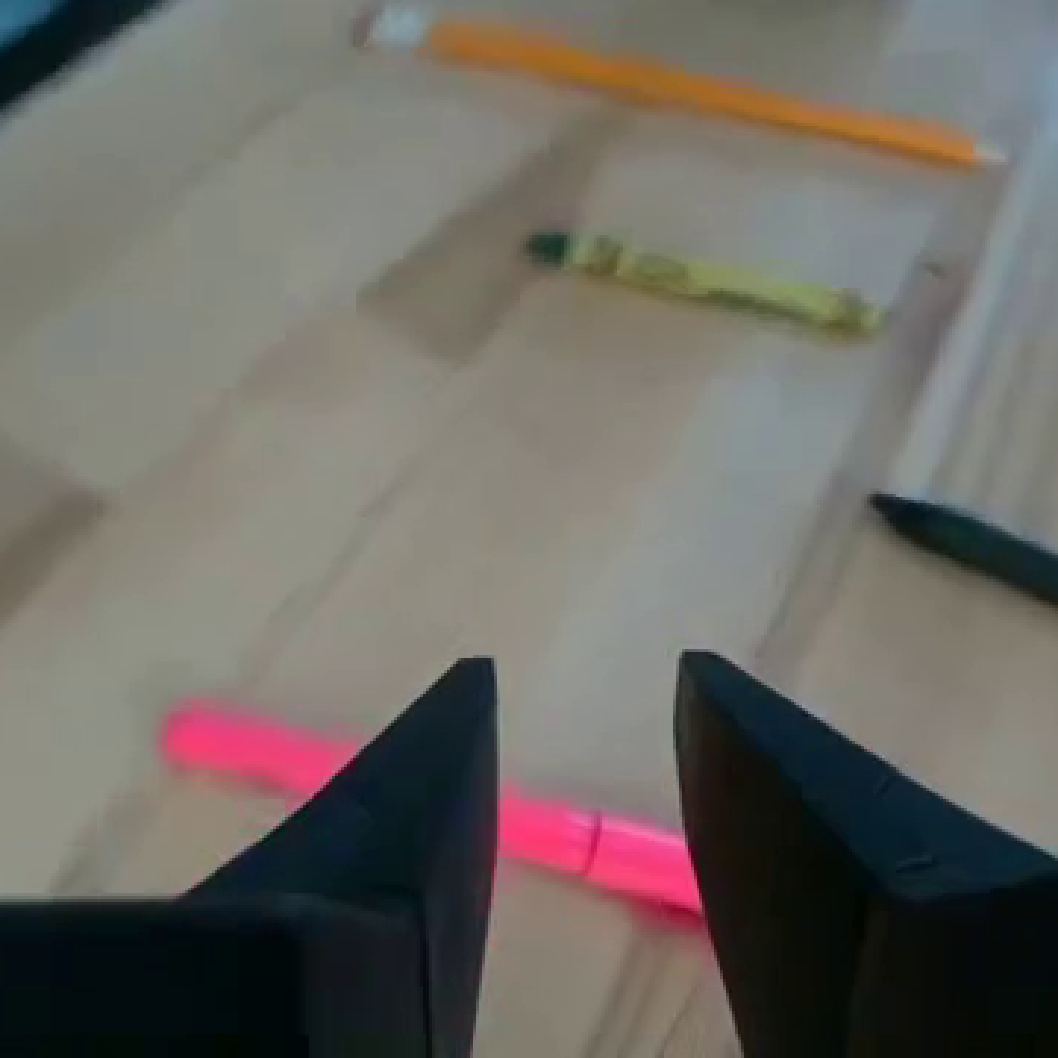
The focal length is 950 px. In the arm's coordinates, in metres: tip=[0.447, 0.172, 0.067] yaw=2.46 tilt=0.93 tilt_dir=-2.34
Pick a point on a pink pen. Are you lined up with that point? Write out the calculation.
Pink pen: at (621, 853)
Where the gripper would land if lowered vertically: (505, 853)
Offset right in the image ≈ 0.021 m
Offset up in the image ≈ 0.000 m
Image right, in the arm's axes = (cos(yaw), sin(yaw)) = (cos(2.46), sin(2.46)) = (-0.777, 0.630)
Image up, in the arm's axes = (-sin(yaw), cos(yaw)) = (-0.630, -0.777)
Move = offset right * image right + offset up * image up = 0.021 * (-0.777, 0.630) + 0.000 * (-0.630, -0.777) = (-0.016, 0.013) m
New position = tip + move = (0.447, 0.172) + (-0.016, 0.013) = (0.431, 0.185) m
Distance to move = sqrt((-0.016)^2 + 0.013^2) = 0.021 m
Lined up (within 0.02 m)? 0.021 >= 0.02, so no
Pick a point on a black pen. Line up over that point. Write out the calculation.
Black pen: at (953, 533)
Where the gripper would land if lowered vertically: (505, 853)
Offset right in the image ≈ 0.097 m
Offset up in the image ≈ 0.067 m
Image right, in the arm's axes = (cos(yaw), sin(yaw)) = (cos(2.46), sin(2.46)) = (-0.777, 0.630)
Image up, in the arm's axes = (-sin(yaw), cos(yaw)) = (-0.630, -0.777)
Move = offset right * image right + offset up * image up = 0.097 * (-0.777, 0.630) + 0.067 * (-0.630, -0.777) = (-0.118, 0.009) m
New position = tip + move = (0.447, 0.172) + (-0.118, 0.009) = (0.329, 0.181) m
Distance to move = sqrt((-0.118)^2 + 0.009^2) = 0.118 m
Lined up before the move (within 0.02 m)? 0.118 >= 0.02, so no
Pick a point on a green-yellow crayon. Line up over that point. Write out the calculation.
Green-yellow crayon: at (697, 280)
Where the gripper would land if lowered vertically: (505, 853)
Offset right in the image ≈ 0.047 m
Offset up in the image ≈ 0.133 m
Image right, in the arm's axes = (cos(yaw), sin(yaw)) = (cos(2.46), sin(2.46)) = (-0.777, 0.630)
Image up, in the arm's axes = (-sin(yaw), cos(yaw)) = (-0.630, -0.777)
Move = offset right * image right + offset up * image up = 0.047 * (-0.777, 0.630) + 0.133 * (-0.630, -0.777) = (-0.120, -0.074) m
New position = tip + move = (0.447, 0.172) + (-0.120, -0.074) = (0.327, 0.098) m
Distance to move = sqrt((-0.120)^2 + (-0.074)^2) = 0.141 m
Lined up before the move (within 0.02 m)? 0.141 >= 0.02, so no
